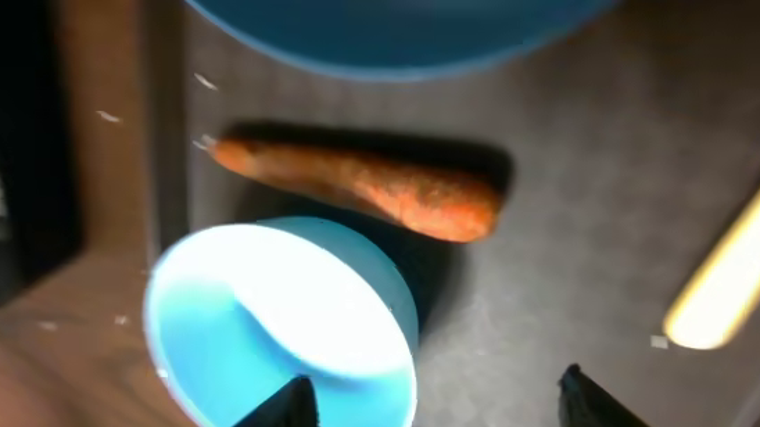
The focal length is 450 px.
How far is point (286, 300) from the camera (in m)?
0.225
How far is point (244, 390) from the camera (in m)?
0.219
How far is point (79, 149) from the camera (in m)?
0.228
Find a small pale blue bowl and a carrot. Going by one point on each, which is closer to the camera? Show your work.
Small pale blue bowl: pixel (278, 298), depth ≈ 22.5 cm
Carrot: pixel (438, 201), depth ≈ 16.2 cm
Depths: 16.2 < 22.5
Answer: carrot
